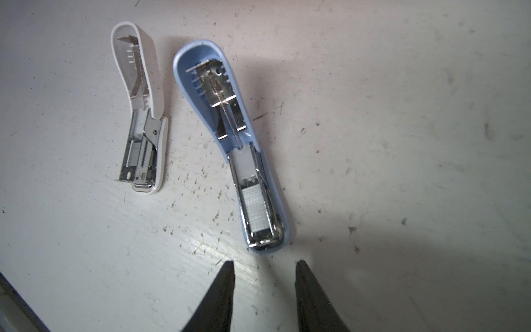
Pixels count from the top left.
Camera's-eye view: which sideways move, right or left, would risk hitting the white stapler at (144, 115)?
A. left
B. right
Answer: A
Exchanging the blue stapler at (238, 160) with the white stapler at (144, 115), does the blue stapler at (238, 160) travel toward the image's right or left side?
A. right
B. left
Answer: B
